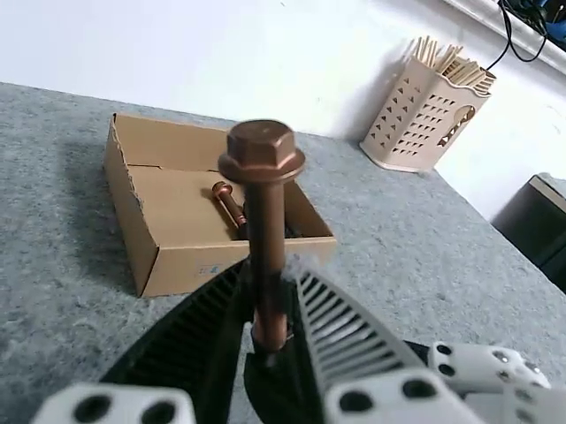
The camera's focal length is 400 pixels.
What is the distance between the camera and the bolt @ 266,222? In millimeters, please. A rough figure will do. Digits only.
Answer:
101
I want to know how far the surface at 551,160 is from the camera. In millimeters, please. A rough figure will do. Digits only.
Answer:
978
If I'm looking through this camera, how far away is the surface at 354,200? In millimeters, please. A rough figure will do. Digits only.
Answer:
527
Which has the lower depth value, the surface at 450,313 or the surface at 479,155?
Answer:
surface at 450,313
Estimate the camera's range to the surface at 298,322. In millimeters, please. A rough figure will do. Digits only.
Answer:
100
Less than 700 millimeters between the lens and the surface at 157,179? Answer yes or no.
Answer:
yes
